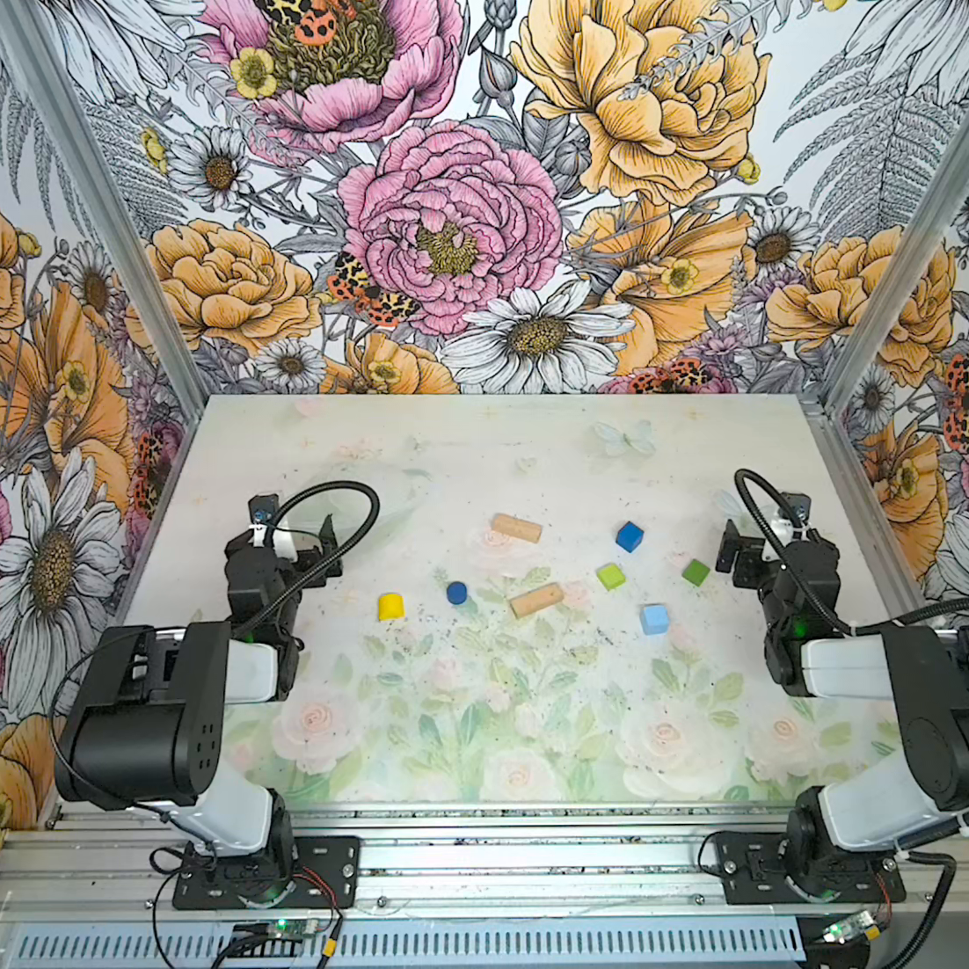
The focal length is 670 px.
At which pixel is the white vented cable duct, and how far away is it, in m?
(35, 944), 0.710 m
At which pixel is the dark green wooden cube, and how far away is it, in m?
(696, 571), 1.009 m
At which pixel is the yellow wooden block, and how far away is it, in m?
(390, 606), 0.960 m
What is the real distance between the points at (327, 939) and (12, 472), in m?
0.634
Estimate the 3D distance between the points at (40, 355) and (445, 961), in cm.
84.6
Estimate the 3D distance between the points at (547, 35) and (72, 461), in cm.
82.3
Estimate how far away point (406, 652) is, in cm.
92.2
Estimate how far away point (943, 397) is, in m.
0.994
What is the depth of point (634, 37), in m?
0.822
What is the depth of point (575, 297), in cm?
110.3
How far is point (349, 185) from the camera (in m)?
0.957
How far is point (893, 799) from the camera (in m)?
0.562
